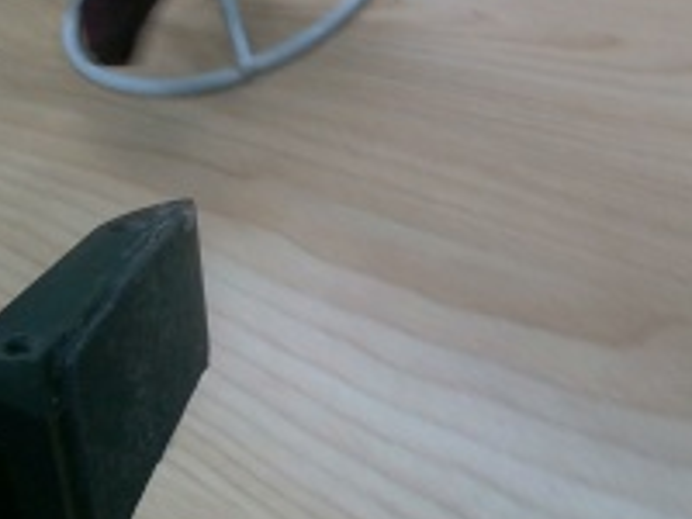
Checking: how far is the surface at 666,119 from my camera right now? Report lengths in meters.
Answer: 0.209
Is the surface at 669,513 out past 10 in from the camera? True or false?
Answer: False.
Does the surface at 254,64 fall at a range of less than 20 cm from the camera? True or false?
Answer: False.
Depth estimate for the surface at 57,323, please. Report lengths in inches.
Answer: 2.9
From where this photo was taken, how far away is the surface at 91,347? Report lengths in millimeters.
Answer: 74
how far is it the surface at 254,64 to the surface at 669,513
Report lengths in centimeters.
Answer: 19.5
